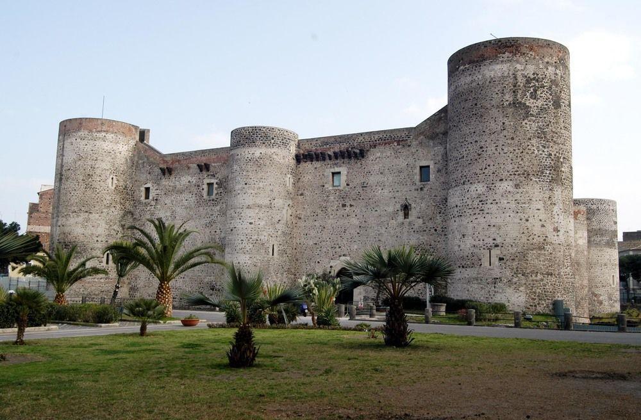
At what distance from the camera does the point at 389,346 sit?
1476cm

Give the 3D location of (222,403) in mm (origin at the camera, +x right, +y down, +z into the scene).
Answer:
(-1250, 2456, 8227)

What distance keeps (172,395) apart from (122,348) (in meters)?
5.84

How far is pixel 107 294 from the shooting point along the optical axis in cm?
4091

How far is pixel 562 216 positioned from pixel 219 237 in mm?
19962

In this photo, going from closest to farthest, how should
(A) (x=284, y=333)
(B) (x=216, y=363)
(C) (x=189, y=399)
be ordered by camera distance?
1. (C) (x=189, y=399)
2. (B) (x=216, y=363)
3. (A) (x=284, y=333)

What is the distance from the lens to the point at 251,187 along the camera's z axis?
120 feet

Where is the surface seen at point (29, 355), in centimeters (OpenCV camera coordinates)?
(-559, 280, 1242)

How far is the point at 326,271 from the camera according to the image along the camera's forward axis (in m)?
36.4

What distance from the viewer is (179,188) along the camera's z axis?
4194 centimetres

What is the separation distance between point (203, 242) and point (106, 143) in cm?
937

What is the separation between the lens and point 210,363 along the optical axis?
1187 centimetres

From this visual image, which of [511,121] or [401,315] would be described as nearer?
[401,315]

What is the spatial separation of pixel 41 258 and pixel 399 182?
1820 centimetres

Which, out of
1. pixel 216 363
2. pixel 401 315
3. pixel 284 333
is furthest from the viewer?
pixel 284 333

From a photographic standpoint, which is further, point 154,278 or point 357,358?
point 154,278

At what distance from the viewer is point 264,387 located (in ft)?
30.9

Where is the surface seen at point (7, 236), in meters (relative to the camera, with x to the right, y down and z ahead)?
(-5.46, 0.46, 11.30)

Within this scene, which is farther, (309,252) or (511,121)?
(309,252)

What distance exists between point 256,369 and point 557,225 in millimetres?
21328

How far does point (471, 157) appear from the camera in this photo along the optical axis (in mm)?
29906

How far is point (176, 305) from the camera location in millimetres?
40281

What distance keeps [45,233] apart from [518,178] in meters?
51.5
